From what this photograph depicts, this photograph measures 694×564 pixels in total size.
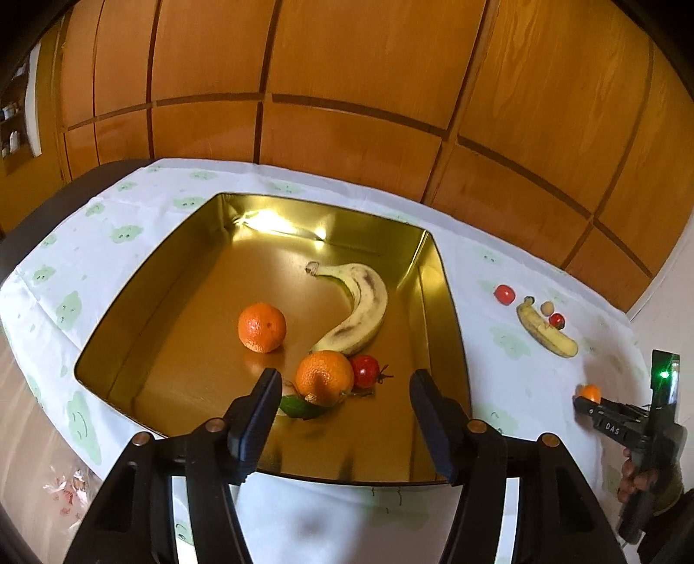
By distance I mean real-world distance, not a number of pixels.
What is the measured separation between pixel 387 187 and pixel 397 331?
358 millimetres

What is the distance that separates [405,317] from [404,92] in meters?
0.401

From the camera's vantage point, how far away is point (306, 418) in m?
0.165

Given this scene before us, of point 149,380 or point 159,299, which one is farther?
point 159,299

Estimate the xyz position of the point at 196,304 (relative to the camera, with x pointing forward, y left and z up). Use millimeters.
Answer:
(231, 145, -2)

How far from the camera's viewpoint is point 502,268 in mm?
404

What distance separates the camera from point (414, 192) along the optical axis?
0.494 meters

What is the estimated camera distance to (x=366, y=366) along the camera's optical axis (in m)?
0.196

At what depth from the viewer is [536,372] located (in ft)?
0.864

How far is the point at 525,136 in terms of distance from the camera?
33.9 cm

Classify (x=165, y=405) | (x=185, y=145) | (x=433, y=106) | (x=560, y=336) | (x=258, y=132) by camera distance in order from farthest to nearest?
1. (x=185, y=145)
2. (x=258, y=132)
3. (x=433, y=106)
4. (x=560, y=336)
5. (x=165, y=405)

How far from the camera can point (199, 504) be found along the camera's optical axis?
0.042m

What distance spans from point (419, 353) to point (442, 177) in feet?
1.253

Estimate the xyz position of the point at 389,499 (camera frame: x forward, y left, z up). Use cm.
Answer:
(14.9, -3.1, -13.9)

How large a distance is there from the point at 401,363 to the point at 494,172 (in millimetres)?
430

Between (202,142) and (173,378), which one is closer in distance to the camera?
(173,378)

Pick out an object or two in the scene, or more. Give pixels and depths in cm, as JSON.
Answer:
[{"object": "spotty banana", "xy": [356, 308], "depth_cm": 23.4}, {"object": "cloud-print cloth", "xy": [130, 234], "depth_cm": 28.9}, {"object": "small tomato", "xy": [365, 371], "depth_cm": 19.5}]

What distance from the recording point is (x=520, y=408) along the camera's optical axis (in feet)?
0.732
